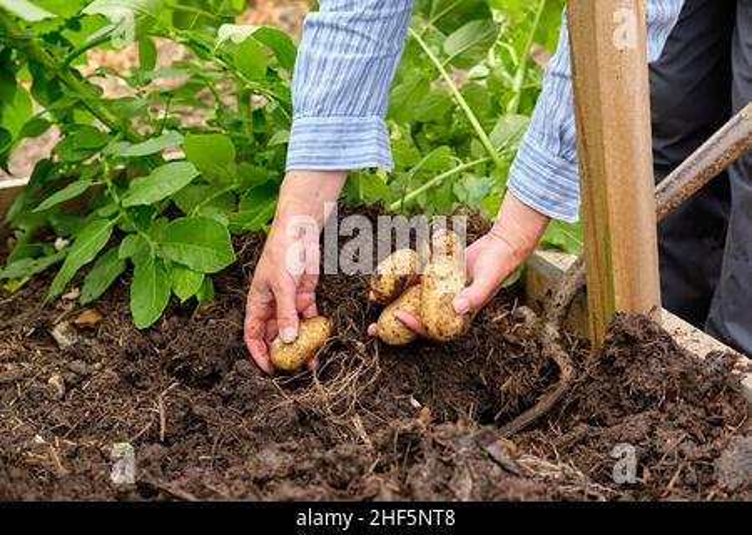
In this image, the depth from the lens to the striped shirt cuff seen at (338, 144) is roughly 160.7 centimetres.
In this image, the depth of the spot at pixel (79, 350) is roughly 174.6 centimetres.
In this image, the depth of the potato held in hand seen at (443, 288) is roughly 158.6 centimetres.
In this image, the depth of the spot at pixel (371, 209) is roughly 179.8 centimetres.
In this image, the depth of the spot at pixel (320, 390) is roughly 160.5 centimetres.
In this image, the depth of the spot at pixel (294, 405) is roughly 156.3 centimetres.
